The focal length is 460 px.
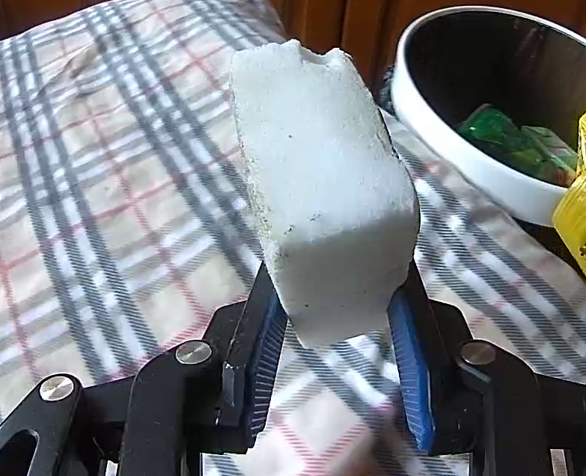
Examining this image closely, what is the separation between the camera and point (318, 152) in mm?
79

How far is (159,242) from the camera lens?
0.696 feet

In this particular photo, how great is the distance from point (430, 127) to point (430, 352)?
18.5 cm

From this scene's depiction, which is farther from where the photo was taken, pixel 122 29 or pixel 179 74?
pixel 122 29

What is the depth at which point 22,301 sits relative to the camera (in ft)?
0.618

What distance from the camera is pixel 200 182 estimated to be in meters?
0.235

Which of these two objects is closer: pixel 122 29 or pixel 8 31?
pixel 122 29

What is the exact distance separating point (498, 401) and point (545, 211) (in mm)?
188

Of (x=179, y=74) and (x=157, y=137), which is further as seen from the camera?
(x=179, y=74)

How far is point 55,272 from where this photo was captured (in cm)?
19.9

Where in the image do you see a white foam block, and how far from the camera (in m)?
(322, 182), 0.076 m

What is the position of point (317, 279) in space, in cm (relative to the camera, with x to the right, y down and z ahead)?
(0.5, 0.8, 8.8)

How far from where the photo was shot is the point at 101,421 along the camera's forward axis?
75mm

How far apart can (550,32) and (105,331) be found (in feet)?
1.252

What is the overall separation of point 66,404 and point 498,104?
409mm

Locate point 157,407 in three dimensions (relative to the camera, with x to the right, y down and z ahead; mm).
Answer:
(-22, 28, 70)

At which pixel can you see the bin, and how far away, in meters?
(474,174), 0.230 meters

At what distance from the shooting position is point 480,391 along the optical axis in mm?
75

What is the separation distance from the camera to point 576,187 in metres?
0.135
